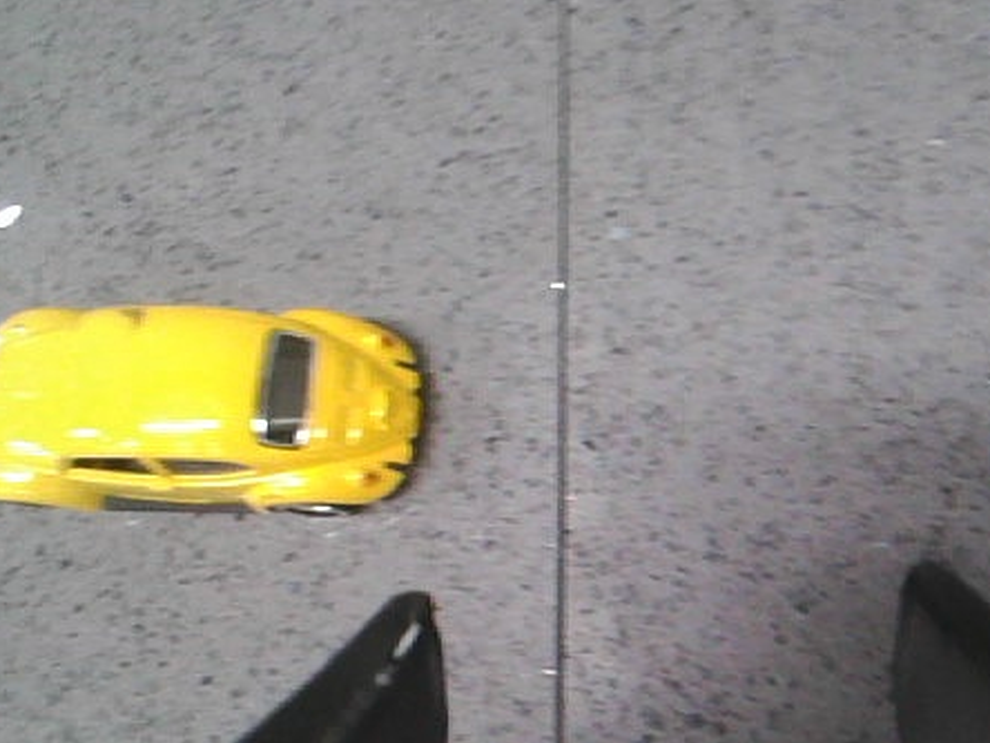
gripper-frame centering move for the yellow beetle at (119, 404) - left by 11.9 centimeters, down by 2.1 centimeters
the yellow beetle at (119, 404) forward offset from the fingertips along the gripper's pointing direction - 11.9 centimeters
